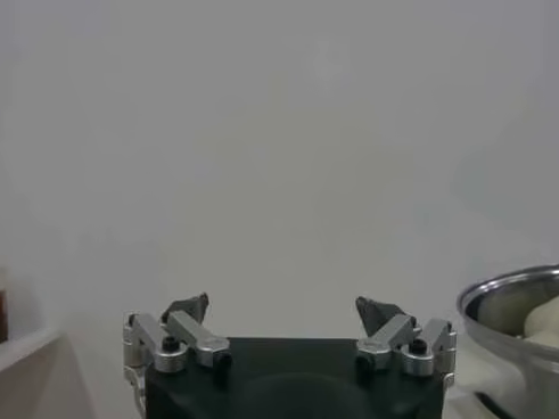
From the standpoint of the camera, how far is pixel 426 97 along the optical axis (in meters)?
0.633

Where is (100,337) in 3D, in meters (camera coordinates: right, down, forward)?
(-0.322, 0.230, 0.658)

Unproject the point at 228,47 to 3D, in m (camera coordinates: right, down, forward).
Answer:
(-0.088, -0.277, 0.642)

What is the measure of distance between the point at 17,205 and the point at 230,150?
0.399 m

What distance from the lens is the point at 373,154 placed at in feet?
2.086

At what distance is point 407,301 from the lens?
0.641 metres

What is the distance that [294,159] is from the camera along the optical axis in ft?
2.099

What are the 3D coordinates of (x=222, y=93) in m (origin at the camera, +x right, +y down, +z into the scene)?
(-0.098, -0.197, 0.642)

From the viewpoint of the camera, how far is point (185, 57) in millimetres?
644

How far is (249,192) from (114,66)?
1.068ft

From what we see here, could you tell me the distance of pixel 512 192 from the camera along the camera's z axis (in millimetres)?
630

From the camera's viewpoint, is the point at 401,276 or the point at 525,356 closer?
the point at 525,356

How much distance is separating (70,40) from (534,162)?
82.2cm

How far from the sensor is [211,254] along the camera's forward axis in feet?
2.126

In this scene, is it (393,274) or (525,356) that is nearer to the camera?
(525,356)

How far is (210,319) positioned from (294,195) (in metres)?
0.261

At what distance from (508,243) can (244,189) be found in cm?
45.0

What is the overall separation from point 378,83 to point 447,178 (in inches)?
7.68

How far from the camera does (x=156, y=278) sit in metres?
0.652

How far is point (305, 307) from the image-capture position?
64.6cm
